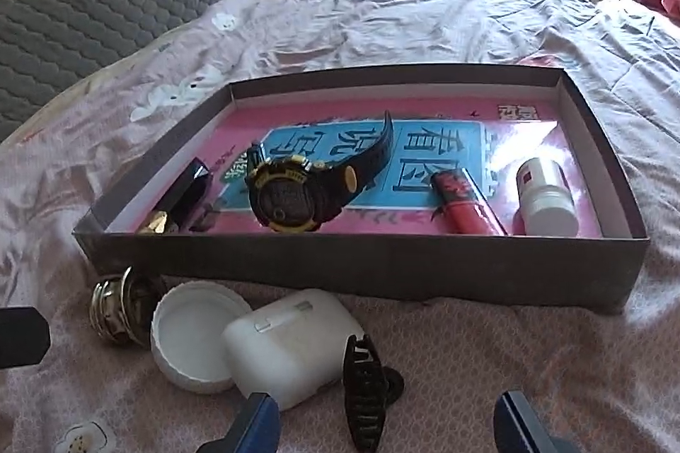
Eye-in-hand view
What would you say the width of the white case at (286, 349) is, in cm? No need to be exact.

Approximately 6 centimeters.

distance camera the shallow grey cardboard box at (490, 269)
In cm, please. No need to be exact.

Approximately 17 centimeters.

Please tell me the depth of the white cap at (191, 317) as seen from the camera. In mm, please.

Approximately 178 millimeters.

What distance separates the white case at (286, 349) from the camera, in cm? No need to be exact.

Approximately 16 centimeters.

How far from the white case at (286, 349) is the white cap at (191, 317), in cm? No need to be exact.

Approximately 5 centimeters.

